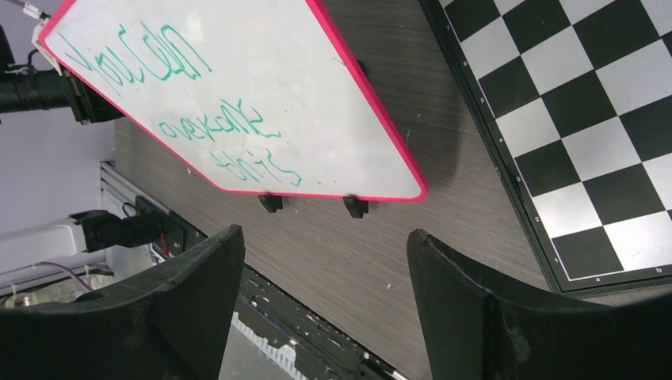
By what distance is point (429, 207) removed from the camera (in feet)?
1.159

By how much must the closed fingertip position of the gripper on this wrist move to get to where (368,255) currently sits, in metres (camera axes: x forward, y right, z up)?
(0.259, 0.047, -0.055)

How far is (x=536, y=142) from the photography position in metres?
0.267

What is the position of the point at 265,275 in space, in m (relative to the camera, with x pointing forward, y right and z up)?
(0.535, -0.104, -0.126)

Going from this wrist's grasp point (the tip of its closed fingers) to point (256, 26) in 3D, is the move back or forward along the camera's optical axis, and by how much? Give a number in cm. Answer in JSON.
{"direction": "forward", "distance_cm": 6.9}

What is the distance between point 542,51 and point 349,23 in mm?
201

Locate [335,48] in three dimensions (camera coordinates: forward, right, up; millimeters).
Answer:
(207, 2, 88)

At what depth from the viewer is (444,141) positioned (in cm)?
33.3

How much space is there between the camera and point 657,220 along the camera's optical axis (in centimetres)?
23.1

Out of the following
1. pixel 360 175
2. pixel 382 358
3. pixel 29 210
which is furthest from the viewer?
pixel 29 210

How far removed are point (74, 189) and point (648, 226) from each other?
3.491 ft

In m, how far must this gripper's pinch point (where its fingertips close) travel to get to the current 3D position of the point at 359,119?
0.130

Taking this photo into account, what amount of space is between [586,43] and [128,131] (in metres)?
0.811

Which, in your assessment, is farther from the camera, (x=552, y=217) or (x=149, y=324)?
(x=552, y=217)

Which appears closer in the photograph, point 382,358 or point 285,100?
point 285,100

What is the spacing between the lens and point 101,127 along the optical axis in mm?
850

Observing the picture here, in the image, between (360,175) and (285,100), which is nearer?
(285,100)

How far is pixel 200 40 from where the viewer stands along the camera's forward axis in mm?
251

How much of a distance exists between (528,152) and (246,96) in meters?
0.235

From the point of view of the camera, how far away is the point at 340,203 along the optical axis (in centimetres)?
42.2

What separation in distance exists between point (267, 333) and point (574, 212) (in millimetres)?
460

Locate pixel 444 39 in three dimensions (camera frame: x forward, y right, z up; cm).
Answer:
(30.0, 9.9, 13.6)

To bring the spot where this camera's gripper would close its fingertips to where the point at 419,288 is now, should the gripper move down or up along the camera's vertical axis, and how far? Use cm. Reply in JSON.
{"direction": "down", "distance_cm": 1.8}

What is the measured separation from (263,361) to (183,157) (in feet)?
1.165

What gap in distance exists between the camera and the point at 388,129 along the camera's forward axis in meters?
0.251

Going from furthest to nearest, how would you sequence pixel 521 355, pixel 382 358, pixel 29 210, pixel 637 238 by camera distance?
1. pixel 29 210
2. pixel 382 358
3. pixel 637 238
4. pixel 521 355

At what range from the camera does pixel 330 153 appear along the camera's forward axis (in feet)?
1.021
